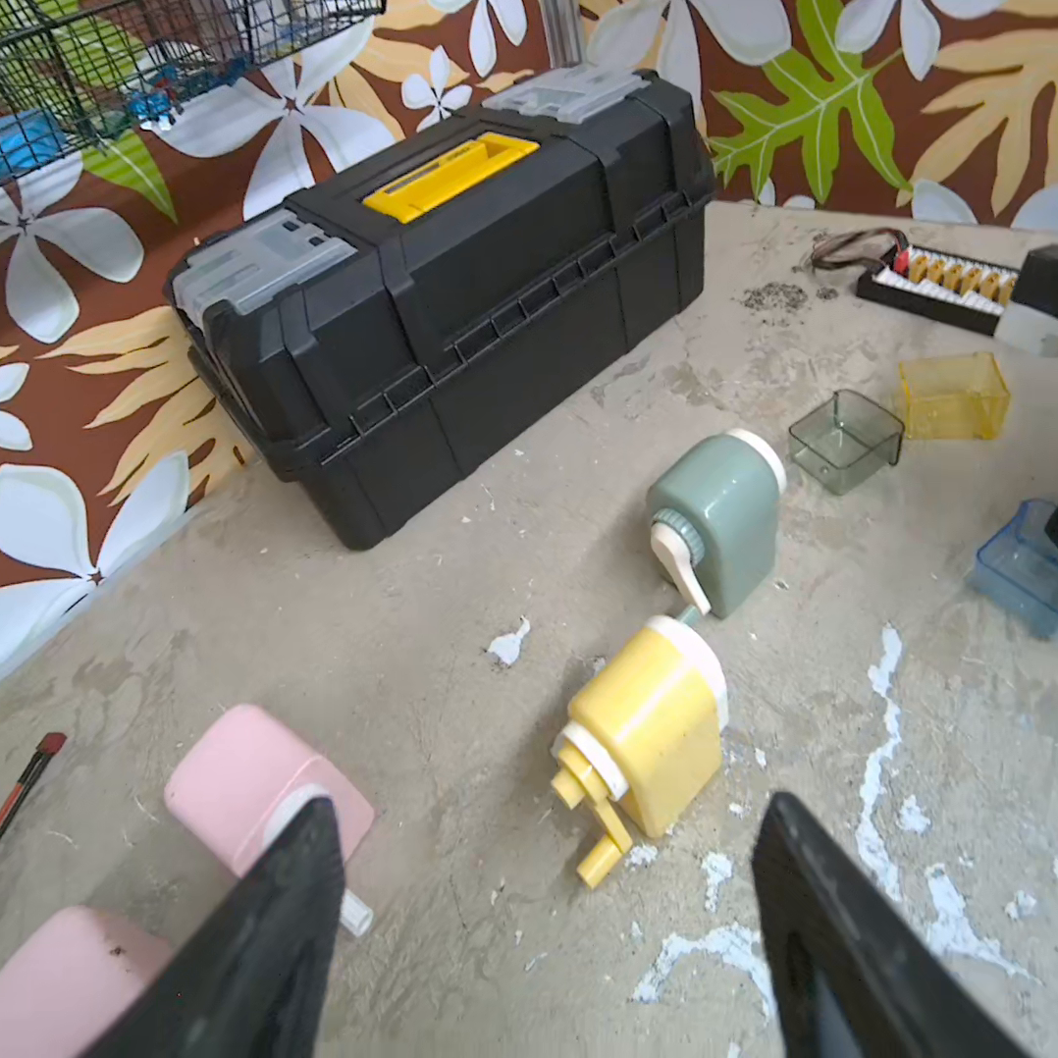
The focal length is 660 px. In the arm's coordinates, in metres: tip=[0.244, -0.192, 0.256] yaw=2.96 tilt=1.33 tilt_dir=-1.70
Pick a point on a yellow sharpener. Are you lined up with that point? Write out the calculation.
Yellow sharpener: at (639, 741)
Where the gripper would land, going straight down: below the picture
Gap right in the picture ≈ -0.002 m
Gap up in the picture ≈ 0.095 m
Picture right, in the arm's axes = (cos(yaw), sin(yaw)) = (cos(2.96), sin(2.96)) = (-0.984, 0.181)
Picture up, in the arm's axes = (-sin(yaw), cos(yaw)) = (-0.181, -0.984)
Move = gap right * picture right + gap up * picture up = -0.002 * (-0.984, 0.181) + 0.095 * (-0.181, -0.984) = (-0.015, -0.094) m
New position = tip + move = (0.244, -0.192) + (-0.015, -0.094) = (0.229, -0.286) m
Length of the move = sqrt((-0.015)^2 + (-0.094)^2) = 0.095 m
Lined up (within 0.02 m)? 0.095 >= 0.02, so no
